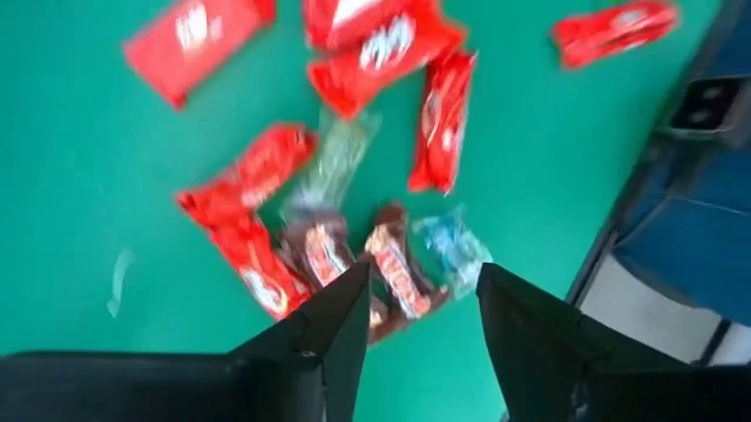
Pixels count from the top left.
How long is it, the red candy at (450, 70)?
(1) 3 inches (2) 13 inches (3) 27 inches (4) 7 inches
1
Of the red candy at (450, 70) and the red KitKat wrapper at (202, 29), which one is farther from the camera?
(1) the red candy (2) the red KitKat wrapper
1
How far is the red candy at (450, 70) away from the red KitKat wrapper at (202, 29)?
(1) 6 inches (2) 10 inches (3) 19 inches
1
